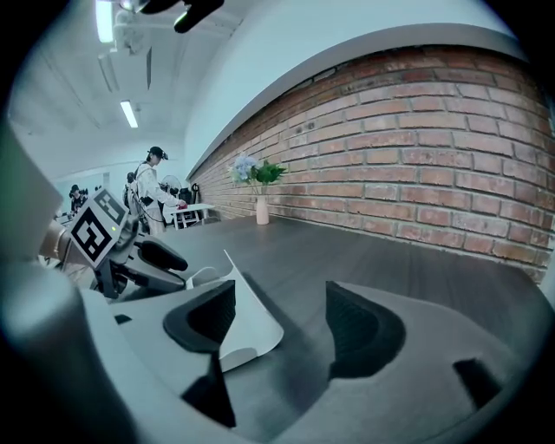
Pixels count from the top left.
1. Tell me: point (169, 132) or the case near (239, 321), which is nearer the camera? Reply in plain English.
Looks like the case near (239, 321).
2. Range to point (291, 193)? Reply in plain English.
Around 26.0 inches.
3. What distance is point (257, 107) from the camera at? Reply in plain English.
24.8 inches, roughly.
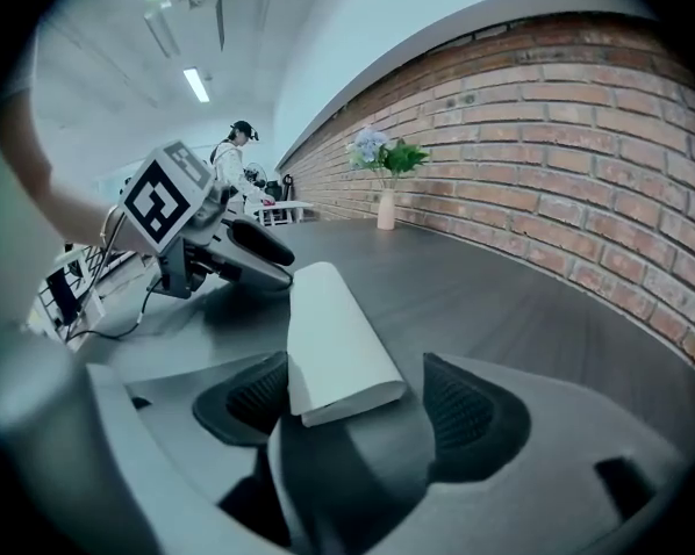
4. Tell me: point (445, 128) or the case near (334, 337), which is nearer the camera? Reply in plain English.
Looks like the case near (334, 337).
5. Range to point (378, 314)? Reply in plain English.
Around 7.2 inches.
6. What distance is point (314, 266) from the camera at? Reply in plain English.
8.2 inches, roughly.
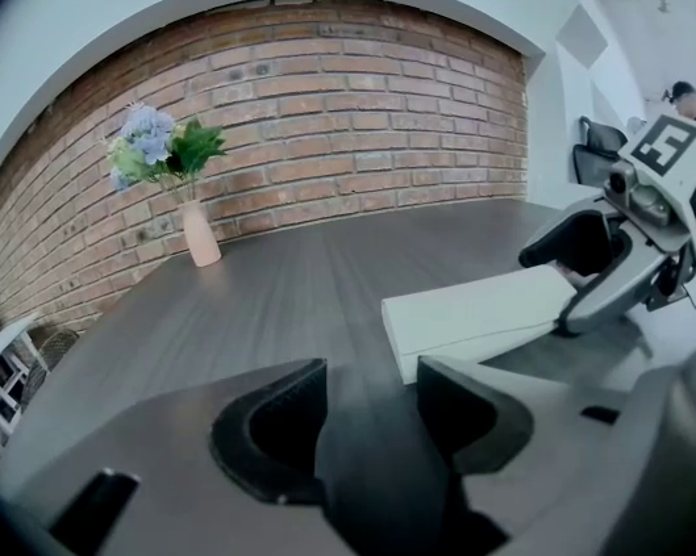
7. Tell me: point (399, 271) or the case near (486, 314), which is nearer the camera? Reply in plain English.
Looks like the case near (486, 314).
8. Range to point (223, 130)? Reply in plain English.
Around 15.4 inches.
9. What distance is point (433, 115) from the camera at? Reply in plain English.
18.4 inches, roughly.
